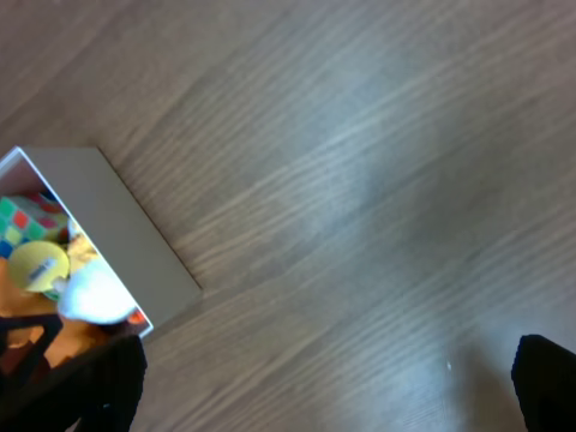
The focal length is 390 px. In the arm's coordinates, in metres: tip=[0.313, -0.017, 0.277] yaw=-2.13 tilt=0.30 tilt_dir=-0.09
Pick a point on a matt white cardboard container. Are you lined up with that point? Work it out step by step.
Matt white cardboard container: at (71, 172)
Where the gripper would land: (365, 202)
Offset right in the picture ≈ -0.268 m
Offset up in the picture ≈ 0.029 m
Picture right, in the arm's axes = (cos(yaw), sin(yaw)) = (cos(-2.13), sin(-2.13)) = (-0.531, -0.848)
Picture up, in the arm's axes = (-sin(yaw), cos(yaw)) = (0.848, -0.531)
Move = offset right · picture right + offset up · picture up = -0.268 · (-0.531, -0.848) + 0.029 · (0.848, -0.531) = (0.167, 0.212) m
Goal = tip + move = (0.313, -0.017) + (0.167, 0.212) = (0.480, 0.195) m
Distance to move = √(0.167² + 0.212²) = 0.270 m
Lined up (within 0.02 m)? 0.270 ≥ 0.02, so no
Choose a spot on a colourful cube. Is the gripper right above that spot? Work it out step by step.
Colourful cube: at (29, 220)
Where the gripper would land: (365, 202)
Offset right in the picture ≈ -0.321 m
Offset up in the picture ≈ -0.018 m
Picture right, in the arm's axes = (cos(yaw), sin(yaw)) = (cos(-2.13), sin(-2.13)) = (-0.531, -0.848)
Picture up, in the arm's axes = (-sin(yaw), cos(yaw)) = (0.848, -0.531)
Move = offset right · picture right + offset up · picture up = -0.321 · (-0.531, -0.848) + (-0.018) · (0.848, -0.531) = (0.155, 0.282) m
Goal = tip + move = (0.313, -0.017) + (0.155, 0.282) = (0.468, 0.265) m
Distance to move = √(0.155² + 0.282²) = 0.322 m
Lined up (within 0.02 m)? 0.322 ≥ 0.02, so no
